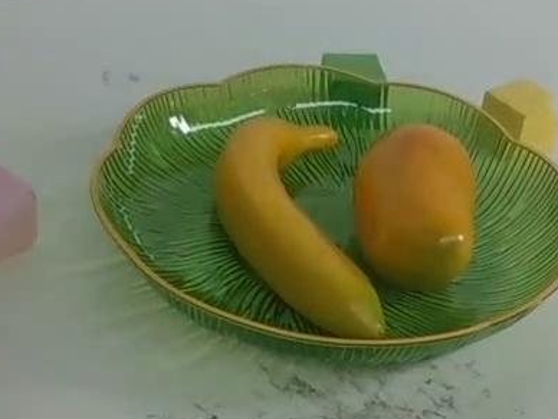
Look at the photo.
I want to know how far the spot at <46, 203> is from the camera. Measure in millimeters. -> 703 millimeters.
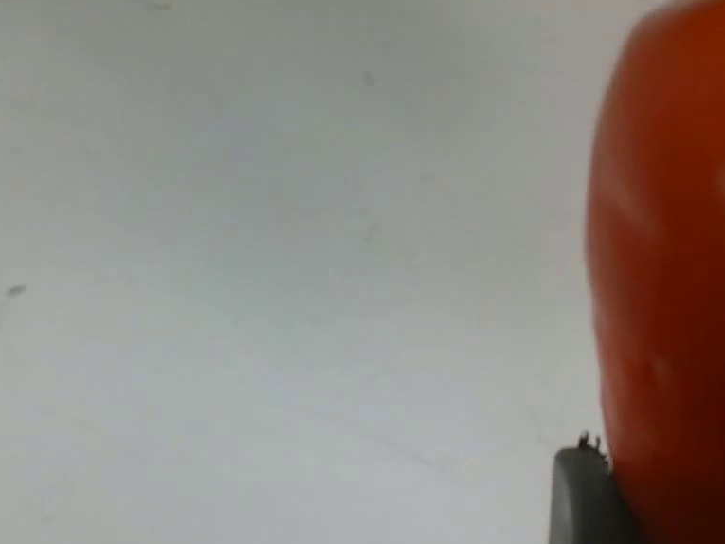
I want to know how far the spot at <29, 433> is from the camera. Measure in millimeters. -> 221 millimeters.
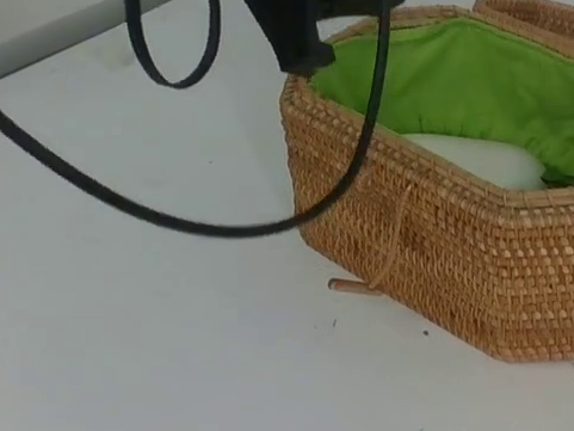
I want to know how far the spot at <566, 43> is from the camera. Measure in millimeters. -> 722 millimeters.
